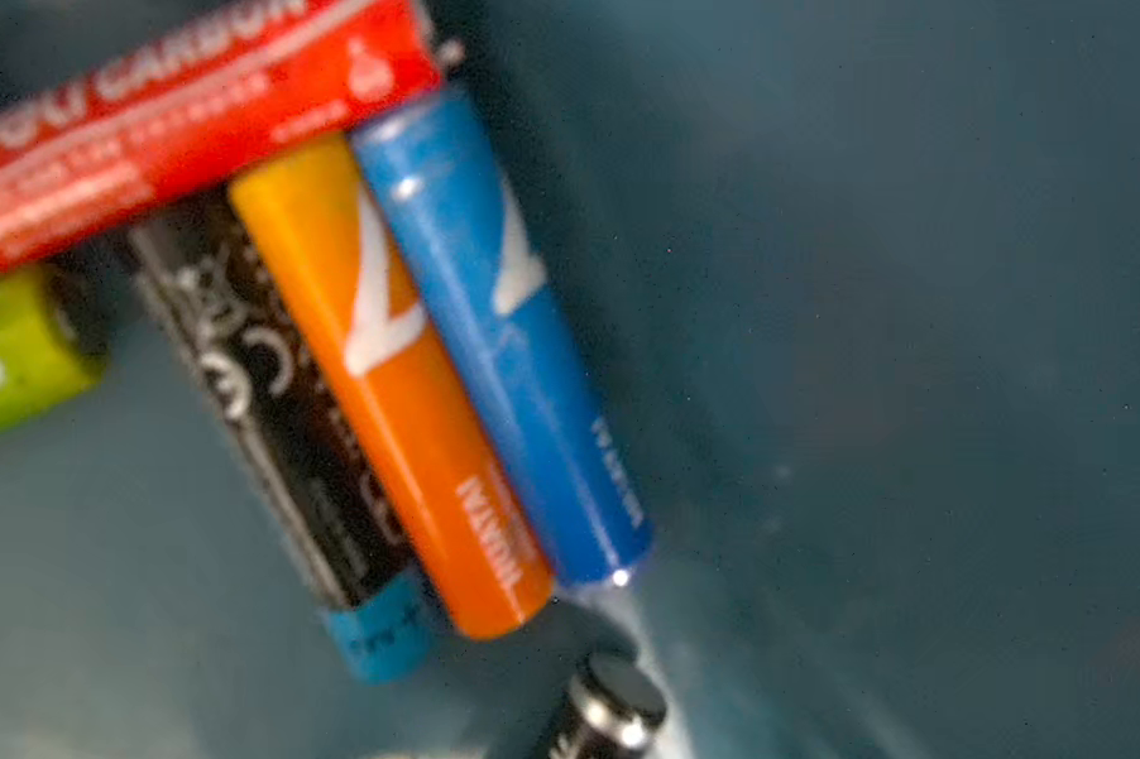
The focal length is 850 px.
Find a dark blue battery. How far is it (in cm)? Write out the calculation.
Position in the image: (439, 185)
Edges: (403, 107), (620, 583)
Size in pixels = √((620 - 403)² + (583 - 107)²) = 523 px
Physical size ≈ 4.2 cm
Distance from the camera = focal length · physical size / size in pixels = 850 · 4.2 / 523 = 6.8 cm
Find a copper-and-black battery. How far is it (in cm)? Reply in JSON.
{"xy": [607, 716], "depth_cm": 8.9}
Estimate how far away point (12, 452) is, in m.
0.079
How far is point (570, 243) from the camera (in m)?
0.079
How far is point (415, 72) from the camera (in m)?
0.061
